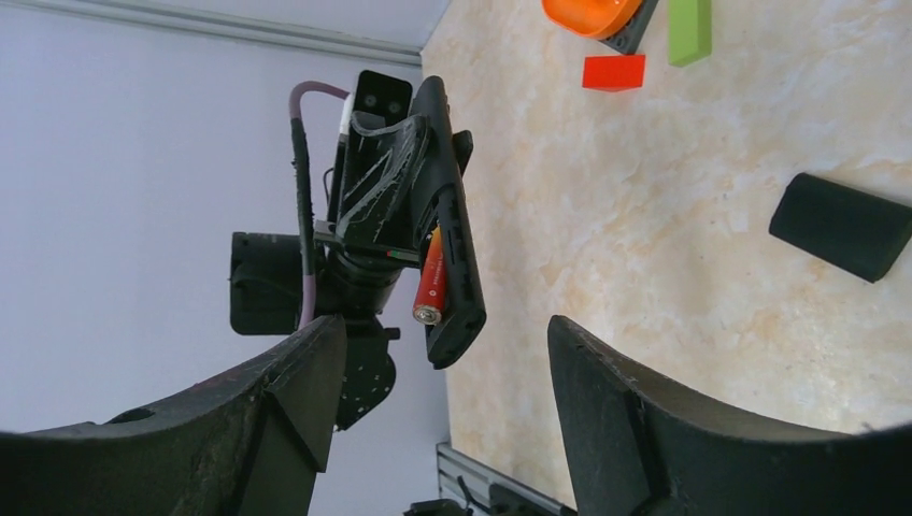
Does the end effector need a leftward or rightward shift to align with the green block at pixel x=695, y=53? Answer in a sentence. Measured against the claw, the green block at pixel x=695, y=53 lies right.
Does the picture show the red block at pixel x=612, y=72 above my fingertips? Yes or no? Yes.
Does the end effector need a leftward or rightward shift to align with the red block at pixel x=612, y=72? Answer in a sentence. Measured against the claw, the red block at pixel x=612, y=72 lies right.
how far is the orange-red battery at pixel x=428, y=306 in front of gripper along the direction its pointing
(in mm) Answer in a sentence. Moving straight along its axis, the tool tip reaches the level of the orange-red battery at pixel x=428, y=306 after 8 millimeters.
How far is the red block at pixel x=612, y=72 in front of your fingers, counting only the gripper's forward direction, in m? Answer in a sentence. Along the tool axis, the red block at pixel x=612, y=72 sits beyond the tool tip by 0.286 meters.
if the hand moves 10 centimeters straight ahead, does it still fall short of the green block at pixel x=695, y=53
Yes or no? yes
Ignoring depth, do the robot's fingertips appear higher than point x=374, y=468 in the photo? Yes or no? Yes.
